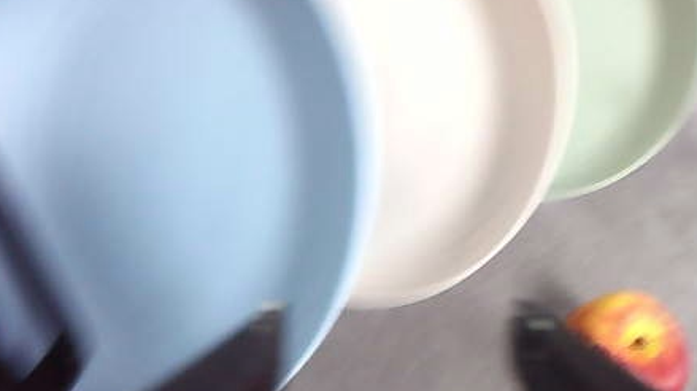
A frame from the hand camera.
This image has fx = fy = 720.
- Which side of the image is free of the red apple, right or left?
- Left.
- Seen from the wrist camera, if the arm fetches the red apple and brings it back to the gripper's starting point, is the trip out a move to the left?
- No.
